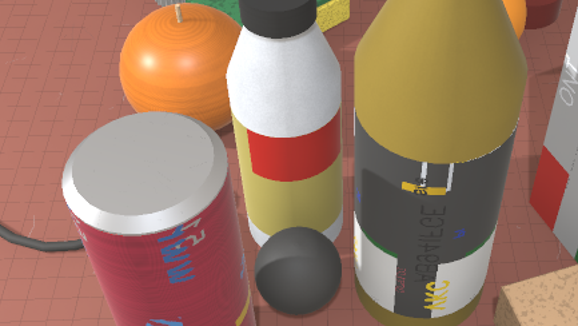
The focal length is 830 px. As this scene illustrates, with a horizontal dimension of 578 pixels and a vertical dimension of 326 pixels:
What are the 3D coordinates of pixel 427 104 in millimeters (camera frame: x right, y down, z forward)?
(46, -19, 272)

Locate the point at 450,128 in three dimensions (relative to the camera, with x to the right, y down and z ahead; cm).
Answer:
(5.4, -1.1, 27.6)

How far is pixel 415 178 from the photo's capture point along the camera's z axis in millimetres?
298

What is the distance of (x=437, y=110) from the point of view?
0.894 feet

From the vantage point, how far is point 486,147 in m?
0.29

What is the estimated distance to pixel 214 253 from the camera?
289 mm

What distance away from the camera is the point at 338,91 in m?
0.35

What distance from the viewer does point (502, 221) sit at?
41.8cm

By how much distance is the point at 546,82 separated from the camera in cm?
48.4

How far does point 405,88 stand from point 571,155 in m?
0.13

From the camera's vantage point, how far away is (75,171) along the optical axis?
0.28m

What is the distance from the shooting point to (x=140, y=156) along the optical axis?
281 mm

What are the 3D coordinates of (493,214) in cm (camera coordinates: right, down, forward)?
(8.2, 2.1, 32.9)
